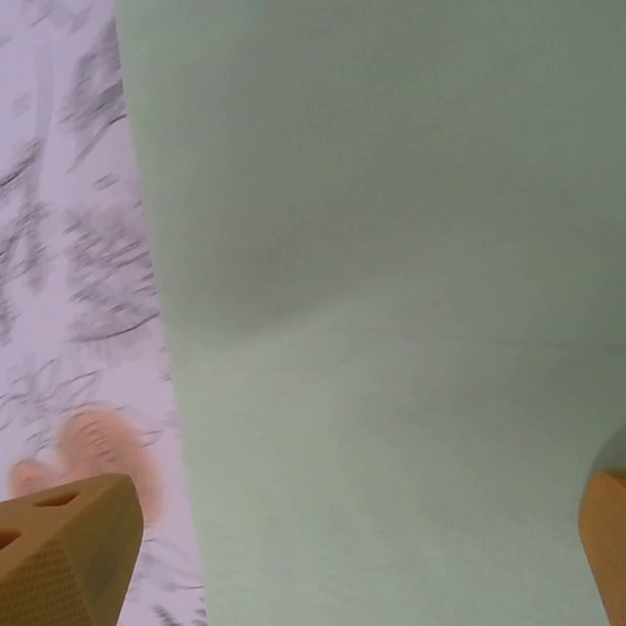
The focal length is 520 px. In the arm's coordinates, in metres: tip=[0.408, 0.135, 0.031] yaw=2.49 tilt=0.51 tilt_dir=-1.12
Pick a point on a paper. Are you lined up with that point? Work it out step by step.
Paper: pixel (59, 394)
Spot straight below the gripper: (399, 457)
Error right in the picture ≈ -0.109 m
Error up in the picture ≈ -0.004 m
Picture right, in the arm's axes = (cos(yaw), sin(yaw)) = (cos(2.49), sin(2.49)) = (-0.795, 0.606)
Picture up, in the arm's axes = (-sin(yaw), cos(yaw)) = (-0.606, -0.795)
Move = error right × picture right + error up × picture up = -0.109 × (-0.795, 0.606) + (-0.004) × (-0.606, -0.795) = (0.089, -0.063) m
New position = tip + move = (0.408, 0.135) + (0.089, -0.063) = (0.497, 0.072) m
Length of the move = √(0.089² + (-0.063)²) = 0.109 m
Lined up (within 0.02 m)? 0.109 ≥ 0.02, so no
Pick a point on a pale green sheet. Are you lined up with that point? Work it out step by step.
Pale green sheet: pixel (464, 234)
Spot straight below the gripper: (399, 457)
Error right in the picture ≈ 0.012 m
Error up in the picture ≈ 0.047 m
Picture right, in the arm's axes = (cos(yaw), sin(yaw)) = (cos(2.49), sin(2.49)) = (-0.795, 0.606)
Picture up, in the arm's axes = (-sin(yaw), cos(yaw)) = (-0.606, -0.795)
Move = error right × picture right + error up × picture up = 0.012 × (-0.795, 0.606) + 0.047 × (-0.606, -0.795) = (-0.038, -0.030) m
New position = tip + move = (0.408, 0.135) + (-0.038, -0.030) = (0.370, 0.105) m
Length of the move = √((-0.038)² + (-0.030)²) = 0.048 m
Lined up (within 0.02 m)? 0.048 ≥ 0.02, so no
